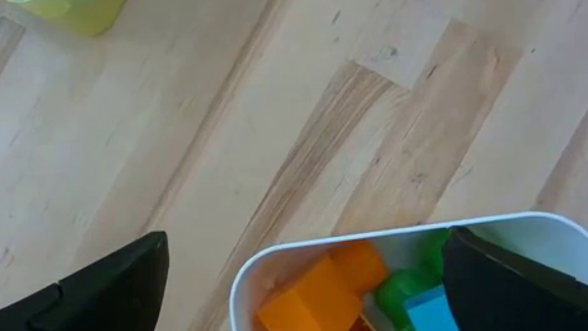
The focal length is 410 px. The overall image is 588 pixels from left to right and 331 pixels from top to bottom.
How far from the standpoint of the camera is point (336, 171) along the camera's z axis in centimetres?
24.2

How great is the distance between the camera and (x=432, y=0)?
24.5 centimetres

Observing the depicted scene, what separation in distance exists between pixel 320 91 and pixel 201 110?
0.073 metres

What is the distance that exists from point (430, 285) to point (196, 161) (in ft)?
0.483

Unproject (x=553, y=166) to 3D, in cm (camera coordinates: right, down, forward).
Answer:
(14.0, 0.1, 23.3)

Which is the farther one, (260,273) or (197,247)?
(197,247)

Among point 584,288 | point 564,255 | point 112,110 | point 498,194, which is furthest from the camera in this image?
point 112,110

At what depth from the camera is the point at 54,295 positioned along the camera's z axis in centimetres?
6.6

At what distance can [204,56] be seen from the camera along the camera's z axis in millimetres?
253

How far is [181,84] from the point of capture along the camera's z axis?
9.96 inches

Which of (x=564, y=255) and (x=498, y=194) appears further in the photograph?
(x=498, y=194)

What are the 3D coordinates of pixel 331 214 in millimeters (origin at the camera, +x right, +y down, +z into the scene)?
(21, 28, 240)

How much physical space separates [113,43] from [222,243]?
0.479 ft

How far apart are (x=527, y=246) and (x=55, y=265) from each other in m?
0.266

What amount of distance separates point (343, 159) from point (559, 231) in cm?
11.2

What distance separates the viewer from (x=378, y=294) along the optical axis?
21.2 centimetres

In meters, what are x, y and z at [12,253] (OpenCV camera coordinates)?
(-0.185, 0.058, 0.253)

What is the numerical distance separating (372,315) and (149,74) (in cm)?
19.5

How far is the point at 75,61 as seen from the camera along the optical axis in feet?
0.852

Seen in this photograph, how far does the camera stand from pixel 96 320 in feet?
0.221

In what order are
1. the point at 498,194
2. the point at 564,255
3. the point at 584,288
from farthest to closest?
the point at 498,194
the point at 564,255
the point at 584,288

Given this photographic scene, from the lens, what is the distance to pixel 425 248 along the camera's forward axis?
0.742ft
